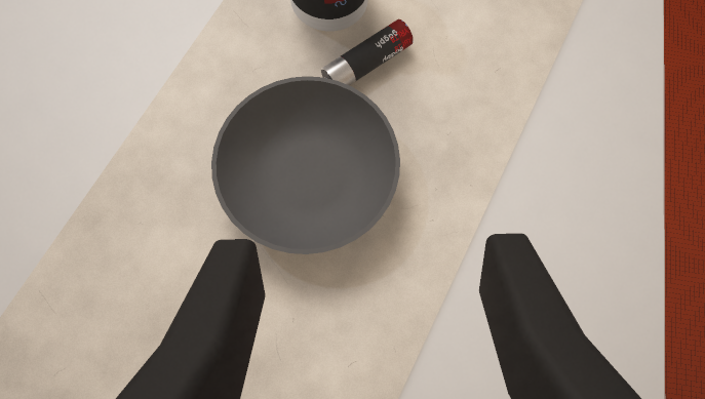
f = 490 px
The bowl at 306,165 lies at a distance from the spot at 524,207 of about 0.16 m.
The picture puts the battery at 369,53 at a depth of 0.35 m.
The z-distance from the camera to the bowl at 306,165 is 0.34 m.
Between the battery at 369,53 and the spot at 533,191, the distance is 0.15 m.
